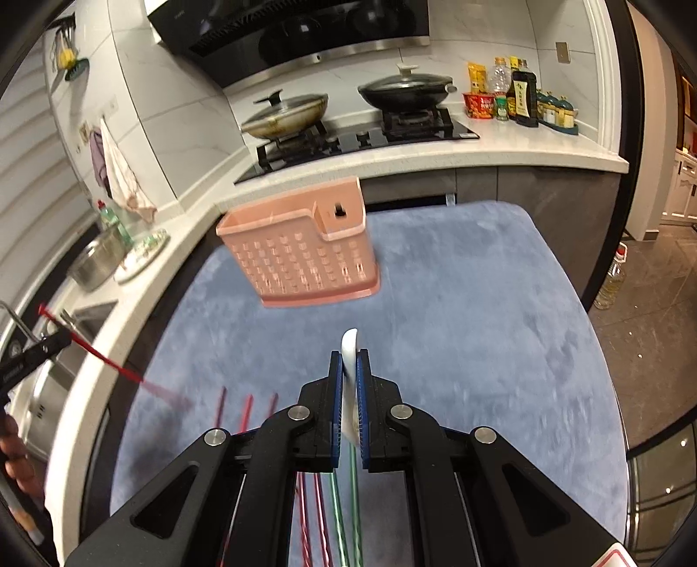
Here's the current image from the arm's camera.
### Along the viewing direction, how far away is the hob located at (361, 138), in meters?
0.679 m.

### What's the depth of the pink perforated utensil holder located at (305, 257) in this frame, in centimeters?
32.6 cm.

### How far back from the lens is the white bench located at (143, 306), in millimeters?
436 mm.

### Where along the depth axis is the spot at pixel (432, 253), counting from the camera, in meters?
0.397 m.

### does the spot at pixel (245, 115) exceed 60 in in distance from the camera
No.

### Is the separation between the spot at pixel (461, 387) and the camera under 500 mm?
Yes.

